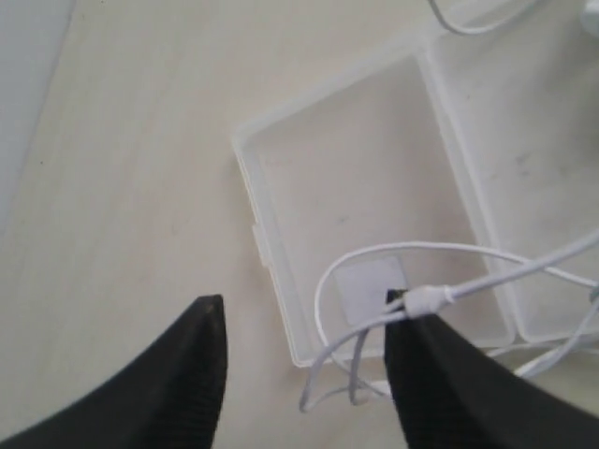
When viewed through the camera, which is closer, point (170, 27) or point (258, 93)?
point (258, 93)

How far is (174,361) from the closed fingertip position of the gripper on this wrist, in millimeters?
43

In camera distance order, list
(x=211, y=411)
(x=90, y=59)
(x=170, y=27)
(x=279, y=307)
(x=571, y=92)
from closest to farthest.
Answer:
(x=211, y=411)
(x=571, y=92)
(x=279, y=307)
(x=170, y=27)
(x=90, y=59)

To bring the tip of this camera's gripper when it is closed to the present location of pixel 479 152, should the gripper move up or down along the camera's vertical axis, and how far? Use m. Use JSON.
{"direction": "up", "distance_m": 0.050}

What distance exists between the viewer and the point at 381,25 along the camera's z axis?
180mm

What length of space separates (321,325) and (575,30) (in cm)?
14.6

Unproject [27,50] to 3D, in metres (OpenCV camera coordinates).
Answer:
(-0.168, -0.096, 0.290)

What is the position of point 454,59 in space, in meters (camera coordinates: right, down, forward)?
(0.056, -0.052, 0.166)

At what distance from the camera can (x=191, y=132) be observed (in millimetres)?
243

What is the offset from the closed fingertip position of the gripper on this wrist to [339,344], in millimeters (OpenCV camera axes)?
(16, 28, 77)

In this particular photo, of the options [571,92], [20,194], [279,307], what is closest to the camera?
[571,92]

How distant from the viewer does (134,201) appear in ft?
0.898

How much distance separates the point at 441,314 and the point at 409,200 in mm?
45

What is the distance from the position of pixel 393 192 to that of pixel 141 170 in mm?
155

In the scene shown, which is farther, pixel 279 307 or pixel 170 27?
pixel 170 27

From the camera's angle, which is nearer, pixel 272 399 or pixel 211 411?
pixel 211 411

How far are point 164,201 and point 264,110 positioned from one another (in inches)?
3.35

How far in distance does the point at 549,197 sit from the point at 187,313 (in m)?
0.121

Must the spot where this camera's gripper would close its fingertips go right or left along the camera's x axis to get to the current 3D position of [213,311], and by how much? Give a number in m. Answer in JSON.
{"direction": "left", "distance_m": 0.021}

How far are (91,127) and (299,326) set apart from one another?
0.184 metres

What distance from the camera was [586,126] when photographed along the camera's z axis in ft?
0.477

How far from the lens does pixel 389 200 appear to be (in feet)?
0.603

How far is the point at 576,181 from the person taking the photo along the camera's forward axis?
0.486 feet

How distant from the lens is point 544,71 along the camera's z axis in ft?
0.494

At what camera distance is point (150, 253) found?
26.9 cm

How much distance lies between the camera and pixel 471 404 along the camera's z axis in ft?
0.224

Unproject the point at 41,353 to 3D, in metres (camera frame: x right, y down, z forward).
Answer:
(-0.191, 0.111, 0.347)
